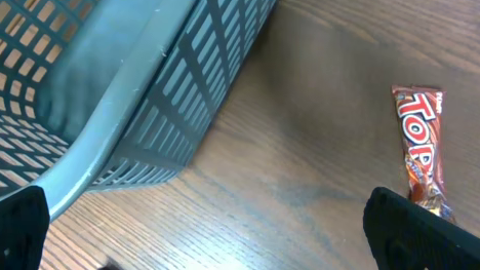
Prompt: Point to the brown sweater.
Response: I can't spot any brown sweater.

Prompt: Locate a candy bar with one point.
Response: 420,149

